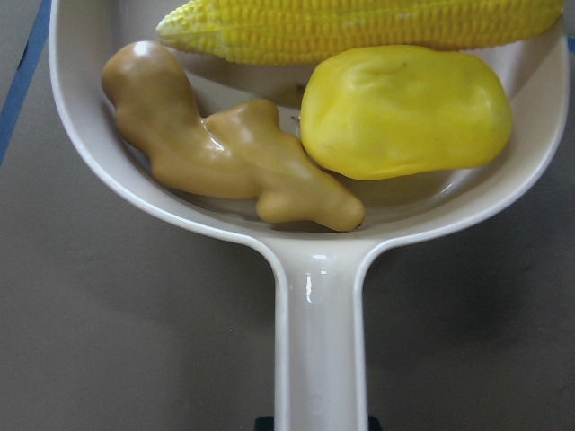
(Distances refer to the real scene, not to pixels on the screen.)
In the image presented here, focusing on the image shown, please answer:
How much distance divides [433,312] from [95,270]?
0.606 ft

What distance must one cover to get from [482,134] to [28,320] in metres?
0.238

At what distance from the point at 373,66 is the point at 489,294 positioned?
5.69 inches

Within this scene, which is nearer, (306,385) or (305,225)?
(306,385)

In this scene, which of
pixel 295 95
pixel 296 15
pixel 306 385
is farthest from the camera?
pixel 295 95

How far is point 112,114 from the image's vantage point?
196 mm

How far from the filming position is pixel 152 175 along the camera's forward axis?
19.5 cm

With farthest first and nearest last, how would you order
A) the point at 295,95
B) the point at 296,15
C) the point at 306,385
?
the point at 295,95
the point at 296,15
the point at 306,385

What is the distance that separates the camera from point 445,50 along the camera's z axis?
18.5 centimetres

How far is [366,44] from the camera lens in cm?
18.0

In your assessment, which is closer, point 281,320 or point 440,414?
point 281,320

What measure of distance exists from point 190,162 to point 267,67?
2.76 inches

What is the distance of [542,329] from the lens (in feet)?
0.760

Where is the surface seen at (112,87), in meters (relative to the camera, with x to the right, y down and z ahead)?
(-0.077, -0.057, 0.183)

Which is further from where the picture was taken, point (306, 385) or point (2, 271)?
point (2, 271)

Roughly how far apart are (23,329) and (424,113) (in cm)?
22.4

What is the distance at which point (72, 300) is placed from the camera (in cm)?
22.1

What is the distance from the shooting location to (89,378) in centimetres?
21.6

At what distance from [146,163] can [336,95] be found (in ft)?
0.303

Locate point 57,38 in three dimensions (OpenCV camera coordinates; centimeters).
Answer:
(-9.8, -7.6, 17.7)

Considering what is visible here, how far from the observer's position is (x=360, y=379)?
0.428ft

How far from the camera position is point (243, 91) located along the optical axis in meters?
0.215

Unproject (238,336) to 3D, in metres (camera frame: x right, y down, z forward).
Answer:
(-0.026, 0.063, 0.223)
